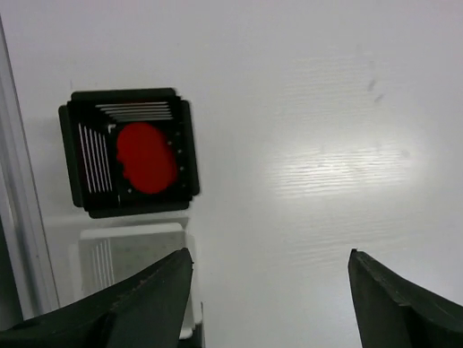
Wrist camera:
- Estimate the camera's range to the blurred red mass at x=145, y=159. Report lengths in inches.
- Approx. 11.8in
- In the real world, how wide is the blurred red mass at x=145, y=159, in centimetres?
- Approx. 4.3cm
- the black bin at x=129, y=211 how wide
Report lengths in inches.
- Approx. 3.3in
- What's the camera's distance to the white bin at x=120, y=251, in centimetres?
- Approx. 25.9cm
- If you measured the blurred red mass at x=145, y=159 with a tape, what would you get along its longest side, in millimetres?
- Approx. 61mm
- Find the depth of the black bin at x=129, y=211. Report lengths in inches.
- Approx. 9.8in
